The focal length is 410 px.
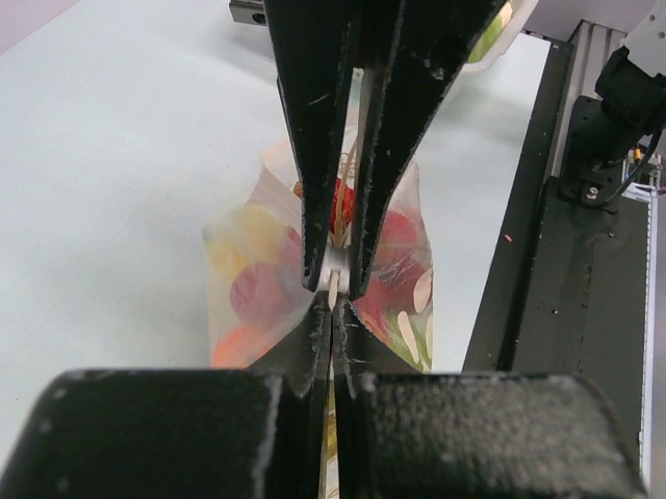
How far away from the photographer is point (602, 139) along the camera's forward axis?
0.487m

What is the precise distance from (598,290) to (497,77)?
34.5 cm

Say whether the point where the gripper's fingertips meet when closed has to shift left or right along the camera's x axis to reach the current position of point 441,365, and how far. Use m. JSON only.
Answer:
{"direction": "right", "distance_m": 0.100}

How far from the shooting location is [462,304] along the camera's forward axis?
41.2cm

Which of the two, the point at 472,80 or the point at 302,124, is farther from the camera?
the point at 472,80

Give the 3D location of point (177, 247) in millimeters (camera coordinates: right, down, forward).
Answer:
(-165, -5, 420)

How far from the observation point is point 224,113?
520 millimetres

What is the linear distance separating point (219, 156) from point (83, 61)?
26.3 cm

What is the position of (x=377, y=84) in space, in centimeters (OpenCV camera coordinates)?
(1.0, -4.0, 9.7)

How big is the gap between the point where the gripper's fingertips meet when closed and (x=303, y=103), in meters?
0.075

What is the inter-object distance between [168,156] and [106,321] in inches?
8.13

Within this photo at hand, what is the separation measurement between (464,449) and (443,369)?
1.216ft

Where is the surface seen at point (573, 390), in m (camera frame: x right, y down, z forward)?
(0.020, 0.012, 0.034)

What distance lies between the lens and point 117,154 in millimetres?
476

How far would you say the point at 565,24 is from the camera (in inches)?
27.26

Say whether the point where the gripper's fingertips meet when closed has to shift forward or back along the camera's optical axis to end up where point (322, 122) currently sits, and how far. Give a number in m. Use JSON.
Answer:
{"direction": "back", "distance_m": 0.049}

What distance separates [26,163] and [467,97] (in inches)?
22.10

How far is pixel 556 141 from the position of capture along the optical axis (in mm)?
539

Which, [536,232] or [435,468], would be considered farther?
[536,232]

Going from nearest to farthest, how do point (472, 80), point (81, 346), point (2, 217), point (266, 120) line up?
point (81, 346) → point (2, 217) → point (266, 120) → point (472, 80)

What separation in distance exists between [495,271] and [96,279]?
0.410m

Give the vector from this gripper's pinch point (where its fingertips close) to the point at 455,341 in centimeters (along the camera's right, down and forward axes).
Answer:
(11.6, 6.8, 24.3)

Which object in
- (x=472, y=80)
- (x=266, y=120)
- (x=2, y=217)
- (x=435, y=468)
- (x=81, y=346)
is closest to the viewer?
(x=435, y=468)

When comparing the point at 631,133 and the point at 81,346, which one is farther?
the point at 631,133

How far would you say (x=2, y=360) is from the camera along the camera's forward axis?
0.353 meters

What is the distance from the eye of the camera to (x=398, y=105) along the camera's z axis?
3.81 inches

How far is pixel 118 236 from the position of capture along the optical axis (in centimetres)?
42.2
